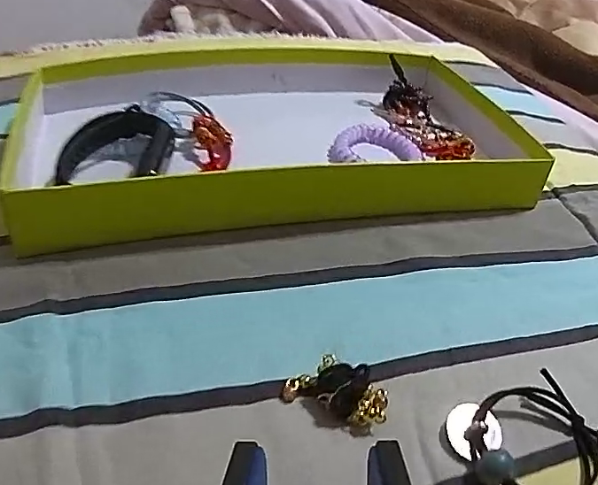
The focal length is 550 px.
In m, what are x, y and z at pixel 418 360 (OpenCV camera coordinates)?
(0.045, 0.044, 0.200)

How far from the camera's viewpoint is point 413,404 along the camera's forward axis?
18.4cm

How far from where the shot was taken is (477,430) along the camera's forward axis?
172 millimetres

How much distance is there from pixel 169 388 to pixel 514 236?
0.631ft

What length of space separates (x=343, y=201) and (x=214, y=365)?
0.337 ft

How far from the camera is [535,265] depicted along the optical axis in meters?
0.257

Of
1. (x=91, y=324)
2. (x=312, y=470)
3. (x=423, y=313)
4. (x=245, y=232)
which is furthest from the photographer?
(x=245, y=232)

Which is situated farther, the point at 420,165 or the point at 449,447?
the point at 420,165

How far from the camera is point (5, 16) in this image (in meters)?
1.063

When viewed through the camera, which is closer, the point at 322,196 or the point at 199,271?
the point at 199,271

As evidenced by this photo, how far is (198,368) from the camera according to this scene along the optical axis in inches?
7.30

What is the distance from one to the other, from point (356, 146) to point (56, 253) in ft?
0.589

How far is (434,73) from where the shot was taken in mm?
384

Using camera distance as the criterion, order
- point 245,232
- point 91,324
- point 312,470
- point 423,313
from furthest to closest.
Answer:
point 245,232, point 423,313, point 91,324, point 312,470

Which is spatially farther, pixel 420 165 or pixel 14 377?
pixel 420 165

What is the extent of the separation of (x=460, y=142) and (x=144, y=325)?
0.219m

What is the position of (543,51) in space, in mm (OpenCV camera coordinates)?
(335, -277, 677)

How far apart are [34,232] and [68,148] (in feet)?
0.185

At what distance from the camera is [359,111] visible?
1.178 ft

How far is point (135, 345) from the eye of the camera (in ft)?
0.621

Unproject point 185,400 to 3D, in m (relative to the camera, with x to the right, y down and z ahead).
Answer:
(-0.038, 0.052, 0.175)

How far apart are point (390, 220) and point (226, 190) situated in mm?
85

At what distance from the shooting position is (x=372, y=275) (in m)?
0.234
